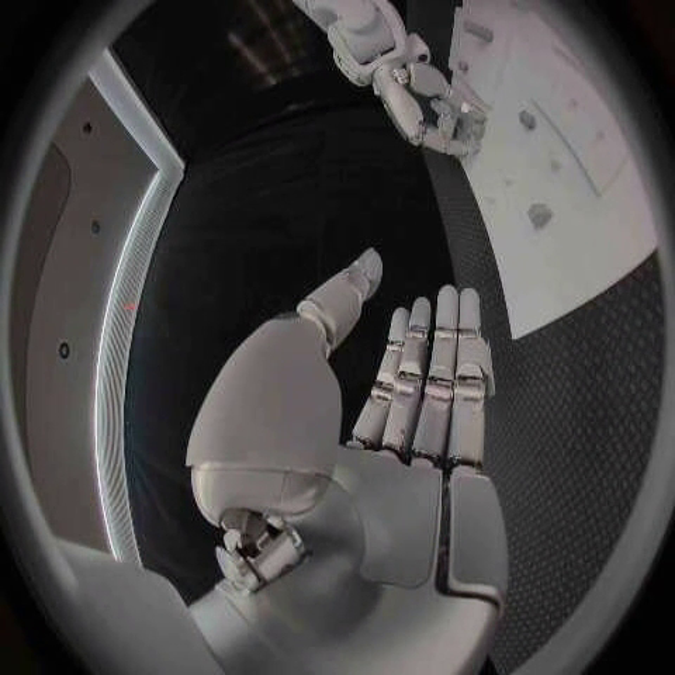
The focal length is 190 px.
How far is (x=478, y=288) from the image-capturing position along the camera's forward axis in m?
0.25
